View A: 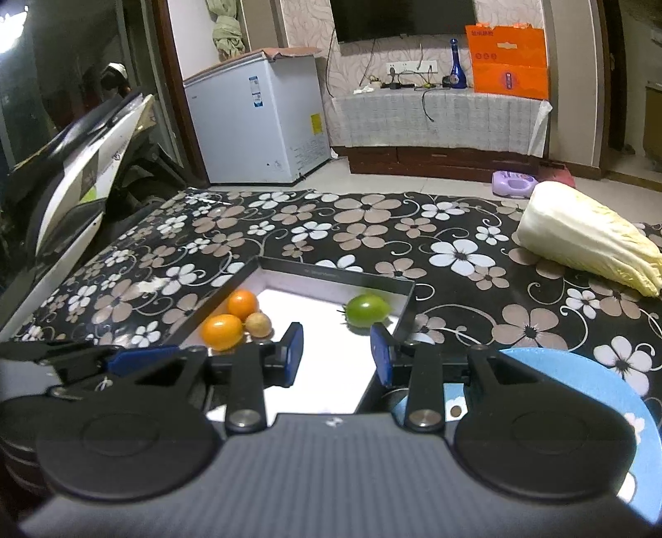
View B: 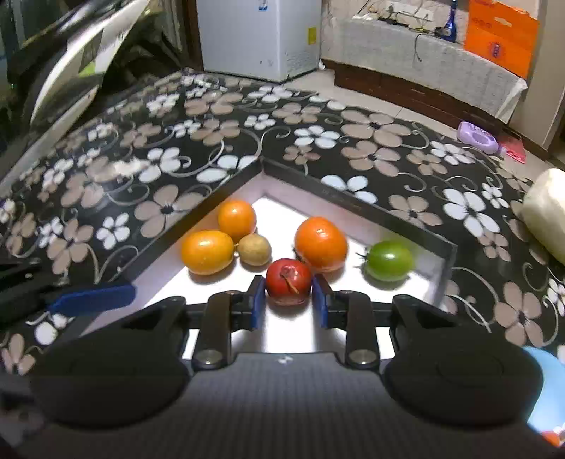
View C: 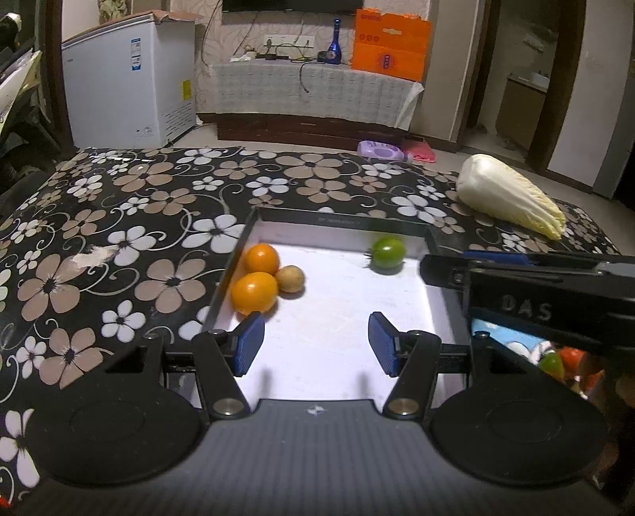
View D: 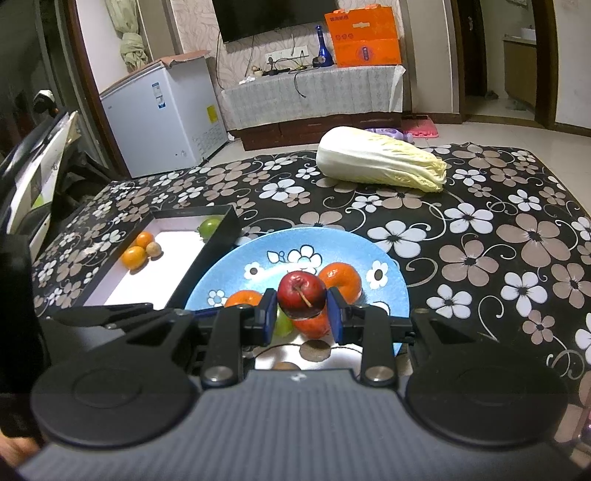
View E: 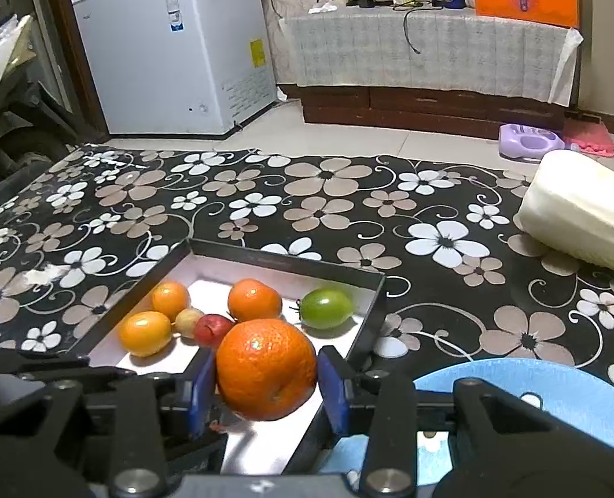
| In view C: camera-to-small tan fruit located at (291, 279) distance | 0.241 m. |
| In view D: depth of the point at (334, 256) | 0.292 m. |
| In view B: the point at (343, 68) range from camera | 1.528 m. |
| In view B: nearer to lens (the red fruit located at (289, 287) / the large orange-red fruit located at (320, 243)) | The red fruit. |
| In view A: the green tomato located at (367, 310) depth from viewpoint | 0.253 m. |
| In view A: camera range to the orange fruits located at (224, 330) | 0.255 m. |
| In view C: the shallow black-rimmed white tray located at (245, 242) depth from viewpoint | 0.253 m. |
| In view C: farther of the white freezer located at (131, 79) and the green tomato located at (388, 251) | The white freezer. |
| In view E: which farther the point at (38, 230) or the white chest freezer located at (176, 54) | The white chest freezer located at (176, 54). |
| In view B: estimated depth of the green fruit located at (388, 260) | 0.169 m. |
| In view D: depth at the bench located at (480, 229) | 0.292 m. |
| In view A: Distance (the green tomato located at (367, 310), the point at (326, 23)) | 2.230 m. |
